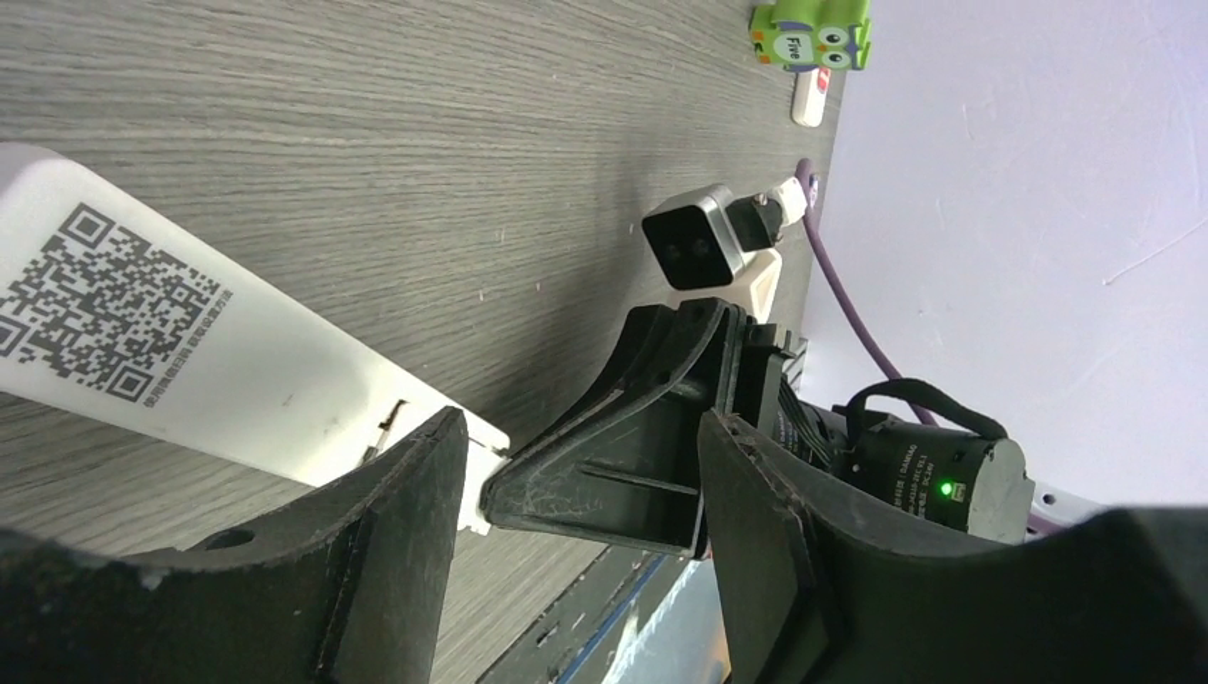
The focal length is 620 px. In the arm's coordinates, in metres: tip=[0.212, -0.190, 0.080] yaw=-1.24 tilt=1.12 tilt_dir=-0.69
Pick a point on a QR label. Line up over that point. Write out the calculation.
QR label: at (107, 305)
Spot straight below the gripper: (380, 361)
Gap right in the image: about -0.070 m
Gap up in the image: about 0.041 m
Image right, in the arm's axes = (cos(yaw), sin(yaw)) = (cos(-1.24), sin(-1.24)) = (0.325, -0.946)
Image up, in the arm's axes = (-sin(yaw), cos(yaw)) = (0.946, 0.325)
Move = gap right * image right + gap up * image up = -0.070 * (0.325, -0.946) + 0.041 * (0.946, 0.325) = (0.016, 0.080) m
Target = tip + move = (0.212, -0.190) + (0.016, 0.080) = (0.228, -0.110) m
Length of the move = sqrt(0.016^2 + 0.080^2) = 0.082 m
Lined up already (within 0.02 m)? 0.082 >= 0.02, so no
